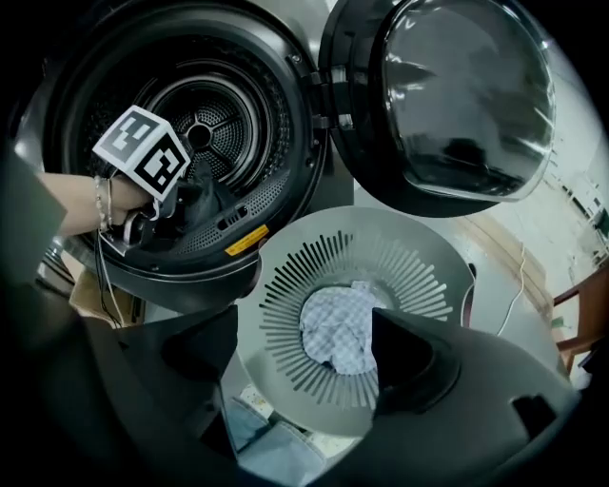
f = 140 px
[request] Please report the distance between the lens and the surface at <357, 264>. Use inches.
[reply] roughly 15.8 inches
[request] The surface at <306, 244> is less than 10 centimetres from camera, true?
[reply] no
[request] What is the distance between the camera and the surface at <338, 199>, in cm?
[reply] roughly 34.8 centimetres
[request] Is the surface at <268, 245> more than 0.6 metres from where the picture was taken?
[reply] no
